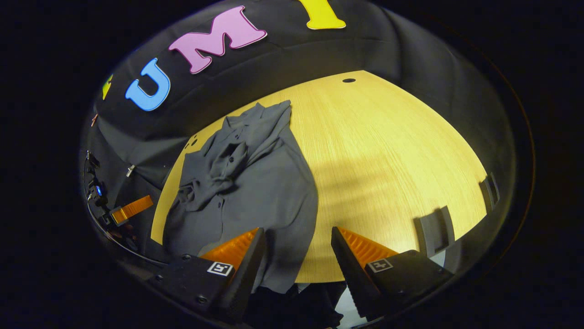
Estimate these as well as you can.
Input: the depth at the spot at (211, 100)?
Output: Approx. 22.2 in
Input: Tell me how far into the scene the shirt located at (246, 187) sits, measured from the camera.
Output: Approx. 11.3 in
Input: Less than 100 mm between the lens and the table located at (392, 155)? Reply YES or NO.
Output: NO
